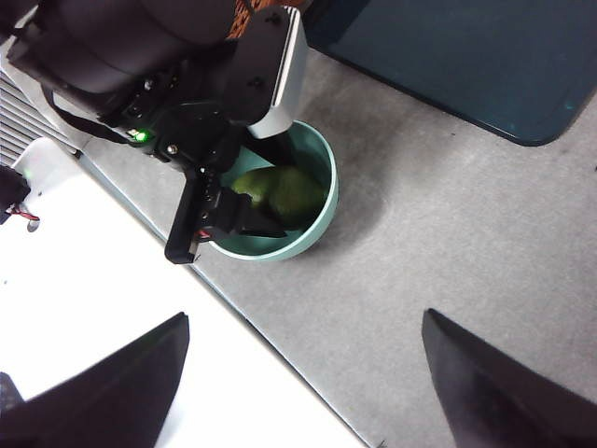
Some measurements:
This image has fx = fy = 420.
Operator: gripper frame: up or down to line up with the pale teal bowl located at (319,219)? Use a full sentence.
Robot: To aim directly at the pale teal bowl located at (319,219), the end effector must shift, in its own frame, down.
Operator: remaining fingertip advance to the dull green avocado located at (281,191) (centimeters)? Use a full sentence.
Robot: Projected onto the approach axis, the distance from the fingertips to the dull green avocado located at (281,191) comes to 19.5 centimeters.
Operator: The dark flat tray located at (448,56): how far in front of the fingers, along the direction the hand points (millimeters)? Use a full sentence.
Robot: To be level with the dark flat tray located at (448,56), the gripper must still advance 287 millimeters.
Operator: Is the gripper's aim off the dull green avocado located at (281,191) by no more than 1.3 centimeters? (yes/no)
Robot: No.
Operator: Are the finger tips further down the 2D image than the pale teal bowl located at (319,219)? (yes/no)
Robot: Yes.
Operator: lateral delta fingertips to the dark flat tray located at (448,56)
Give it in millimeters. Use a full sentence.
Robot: Lining my fingers up with the dark flat tray located at (448,56) takes a sideways move of 122 millimeters to the right.
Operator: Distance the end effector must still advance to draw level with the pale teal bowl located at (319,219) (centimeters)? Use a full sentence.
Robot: The remaining forward travel before the fingers are even with the pale teal bowl located at (319,219) is 16.7 centimeters.
